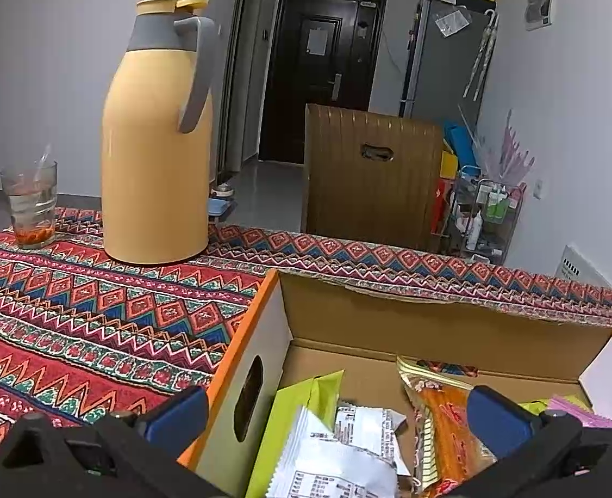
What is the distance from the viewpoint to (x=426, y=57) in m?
2.545

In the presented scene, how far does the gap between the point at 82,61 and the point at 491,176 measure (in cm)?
281.3

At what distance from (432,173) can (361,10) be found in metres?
3.805

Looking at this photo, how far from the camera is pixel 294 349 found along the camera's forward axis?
1.100 ft

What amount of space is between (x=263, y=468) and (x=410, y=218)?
96.9 centimetres

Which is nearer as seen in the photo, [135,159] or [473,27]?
[135,159]

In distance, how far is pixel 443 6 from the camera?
2386 mm

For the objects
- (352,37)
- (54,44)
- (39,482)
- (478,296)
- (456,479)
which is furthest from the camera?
(352,37)

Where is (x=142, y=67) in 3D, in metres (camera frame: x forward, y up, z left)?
(0.382, 0.196, 0.177)

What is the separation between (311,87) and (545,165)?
329.1cm

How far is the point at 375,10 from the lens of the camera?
3940 millimetres

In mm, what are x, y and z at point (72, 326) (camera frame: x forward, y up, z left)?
(323, -65, 216)

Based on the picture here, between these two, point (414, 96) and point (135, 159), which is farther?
point (414, 96)

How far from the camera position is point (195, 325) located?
0.351 meters

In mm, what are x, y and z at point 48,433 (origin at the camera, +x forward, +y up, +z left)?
(74, -41, 62)

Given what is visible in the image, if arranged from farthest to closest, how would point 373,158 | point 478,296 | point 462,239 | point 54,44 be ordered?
point 54,44 → point 462,239 → point 373,158 → point 478,296

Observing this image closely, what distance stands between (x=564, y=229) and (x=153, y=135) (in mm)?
1520

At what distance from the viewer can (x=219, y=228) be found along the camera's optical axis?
570mm

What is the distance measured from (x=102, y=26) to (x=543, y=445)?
303.8 cm

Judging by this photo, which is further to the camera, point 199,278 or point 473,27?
point 473,27

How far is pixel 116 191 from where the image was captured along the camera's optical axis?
16.67 inches

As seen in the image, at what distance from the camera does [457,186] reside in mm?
1998

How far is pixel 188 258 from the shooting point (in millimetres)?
476
